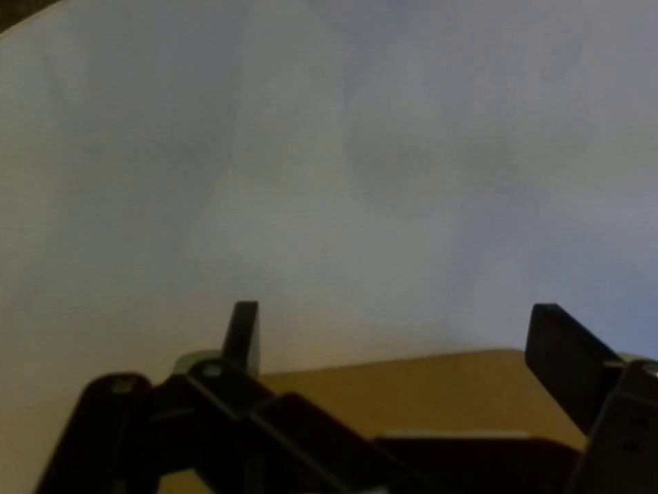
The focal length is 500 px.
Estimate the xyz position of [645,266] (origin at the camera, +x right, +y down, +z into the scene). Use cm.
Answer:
(32.2, 2.0, 53.4)

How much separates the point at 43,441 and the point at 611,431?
2.072 feet

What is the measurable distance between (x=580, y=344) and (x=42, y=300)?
502 millimetres

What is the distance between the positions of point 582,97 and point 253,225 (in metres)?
0.316

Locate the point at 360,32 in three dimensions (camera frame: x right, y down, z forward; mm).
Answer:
(26, -178, 420)

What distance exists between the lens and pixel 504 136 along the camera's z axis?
46.6 centimetres

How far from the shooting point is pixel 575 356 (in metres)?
0.137

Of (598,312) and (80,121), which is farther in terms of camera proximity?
(598,312)

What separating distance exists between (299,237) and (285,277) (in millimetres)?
46

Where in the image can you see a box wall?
(408, 394)

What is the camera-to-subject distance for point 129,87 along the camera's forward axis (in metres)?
0.419

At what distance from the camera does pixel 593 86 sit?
456 mm

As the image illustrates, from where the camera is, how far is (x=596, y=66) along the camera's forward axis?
0.449 m

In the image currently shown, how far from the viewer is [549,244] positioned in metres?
0.515

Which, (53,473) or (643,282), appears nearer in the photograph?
(53,473)

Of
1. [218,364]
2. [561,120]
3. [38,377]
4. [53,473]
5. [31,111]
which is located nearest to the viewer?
[53,473]

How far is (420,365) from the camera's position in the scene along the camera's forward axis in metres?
0.544

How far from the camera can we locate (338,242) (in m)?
0.492
